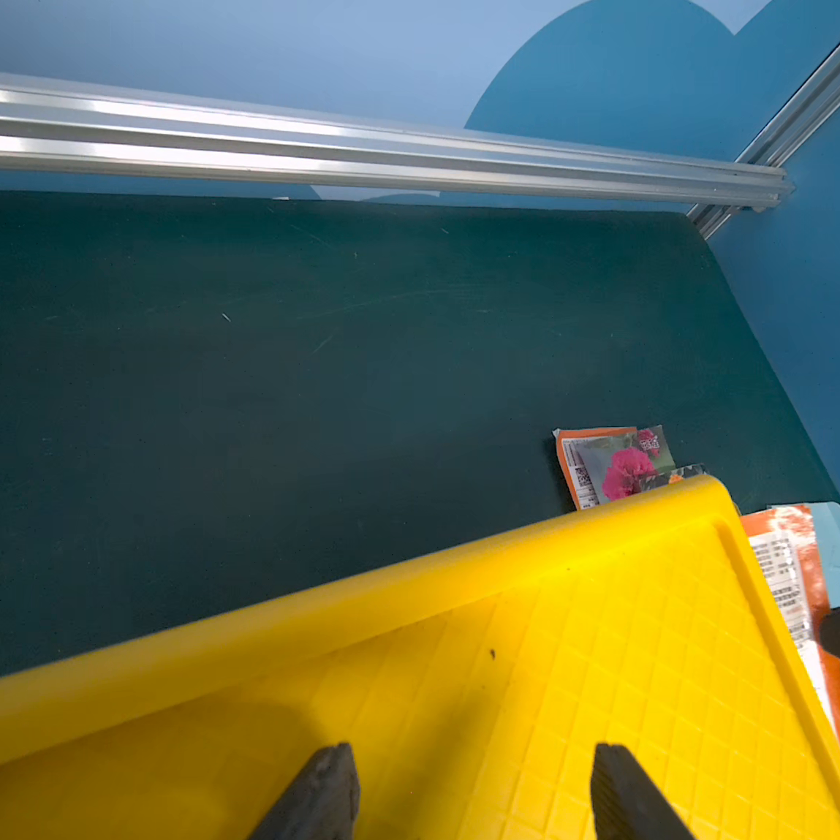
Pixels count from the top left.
State the lateral offset of the metal rail at pixel (28, 129) with respect to the gripper tips.
left 24.8 centimeters
Suppose you drive the end effector forward by 42 centimeters. Would you still come up short of the metal rail at pixel (28, 129)? Reply YES or NO.
NO
